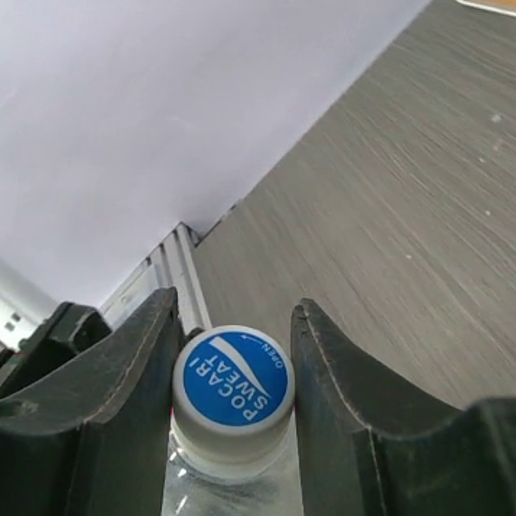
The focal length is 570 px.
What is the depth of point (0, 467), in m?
0.047
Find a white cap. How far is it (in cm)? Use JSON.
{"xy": [234, 375], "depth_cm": 13.2}
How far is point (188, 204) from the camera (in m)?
0.798
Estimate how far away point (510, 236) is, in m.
0.417
